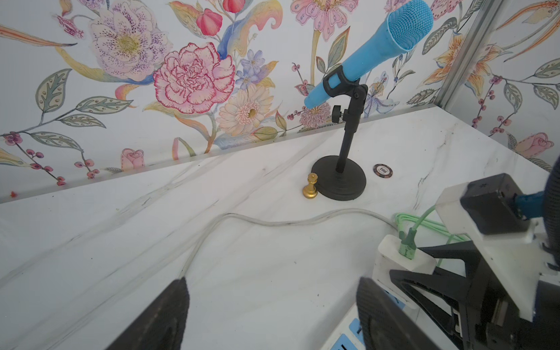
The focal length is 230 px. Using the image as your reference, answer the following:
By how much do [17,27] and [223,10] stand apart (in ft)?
0.959

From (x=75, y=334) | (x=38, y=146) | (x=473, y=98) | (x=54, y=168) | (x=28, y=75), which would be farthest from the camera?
(x=473, y=98)

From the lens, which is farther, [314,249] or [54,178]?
[54,178]

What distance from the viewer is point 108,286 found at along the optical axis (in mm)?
321

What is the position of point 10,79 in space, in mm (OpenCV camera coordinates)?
(-416, -139, 330)

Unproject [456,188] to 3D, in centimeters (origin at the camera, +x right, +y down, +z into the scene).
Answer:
(14.1, 1.0, 18.6)

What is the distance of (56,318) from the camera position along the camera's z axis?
292 millimetres

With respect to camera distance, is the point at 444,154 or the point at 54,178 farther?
the point at 444,154

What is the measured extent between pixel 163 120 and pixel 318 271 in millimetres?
396

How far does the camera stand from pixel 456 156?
21.62 inches

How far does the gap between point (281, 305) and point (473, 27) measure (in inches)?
32.26

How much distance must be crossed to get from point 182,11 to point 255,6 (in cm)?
12.6

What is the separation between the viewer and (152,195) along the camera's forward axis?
43.0 cm

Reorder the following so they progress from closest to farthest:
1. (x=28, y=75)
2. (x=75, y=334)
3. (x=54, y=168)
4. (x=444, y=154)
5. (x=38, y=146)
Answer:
(x=75, y=334)
(x=28, y=75)
(x=38, y=146)
(x=54, y=168)
(x=444, y=154)

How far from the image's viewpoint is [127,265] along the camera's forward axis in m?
0.341

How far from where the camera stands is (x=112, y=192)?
43.0cm

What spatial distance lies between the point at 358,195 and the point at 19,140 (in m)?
0.619

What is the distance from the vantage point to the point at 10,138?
1.232ft

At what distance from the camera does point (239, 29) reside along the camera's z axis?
40.9 cm

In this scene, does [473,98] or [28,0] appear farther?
[473,98]

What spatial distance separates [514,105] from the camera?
607 millimetres

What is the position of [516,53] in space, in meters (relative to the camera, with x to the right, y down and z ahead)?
(0.599, -0.290, 0.578)

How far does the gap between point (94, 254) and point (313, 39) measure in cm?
54.3
